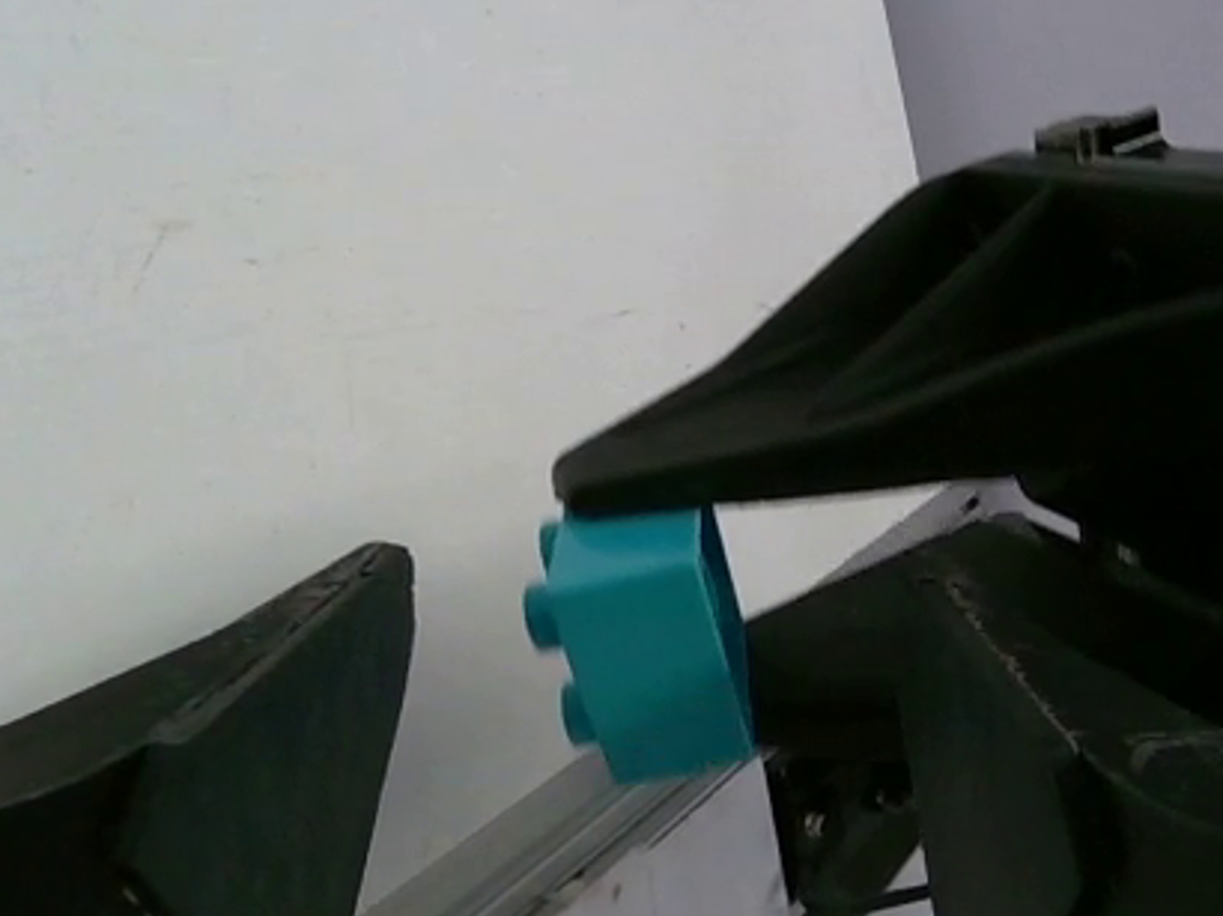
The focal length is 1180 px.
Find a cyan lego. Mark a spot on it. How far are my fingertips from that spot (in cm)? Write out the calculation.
Where the fingertips would meet: pixel (648, 570), depth ≈ 14.9 cm
Cyan lego: pixel (645, 637), depth ≈ 14.0 cm
Ahead = object depth − fingertip depth = 14.0 − 14.9 = -0.9 cm
Right of the fingertips ≈ 0.0 cm
Down from the fingertips ≈ 0.7 cm
Distance = √(ahead² + right² + down²) = √((-0.9)² + 0.0² + 0.7²) = 1.1 cm
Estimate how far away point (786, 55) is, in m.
0.632
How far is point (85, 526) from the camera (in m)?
0.294
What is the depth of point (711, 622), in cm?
13.9
